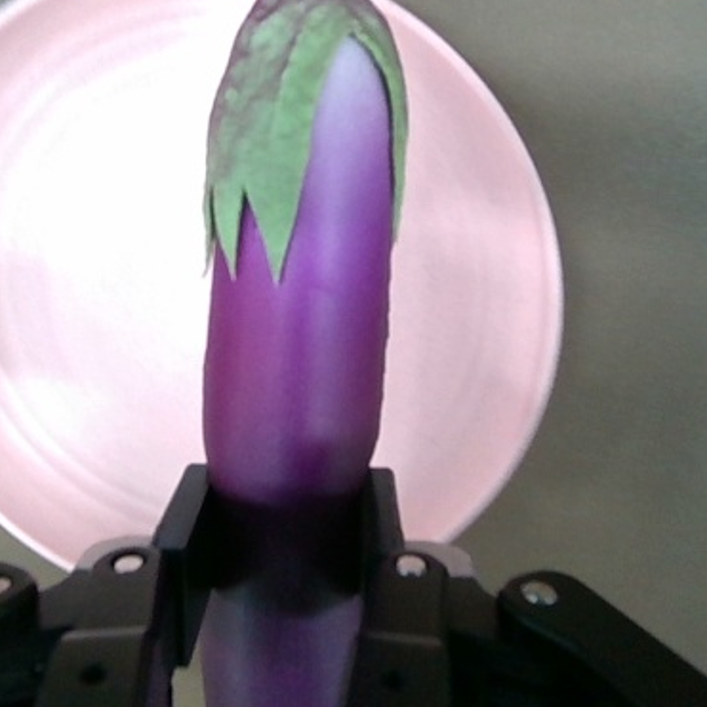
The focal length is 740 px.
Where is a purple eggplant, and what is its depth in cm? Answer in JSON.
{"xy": [309, 124], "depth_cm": 11.4}
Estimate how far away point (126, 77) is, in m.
0.216
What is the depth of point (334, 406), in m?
0.126
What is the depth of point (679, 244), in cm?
22.7
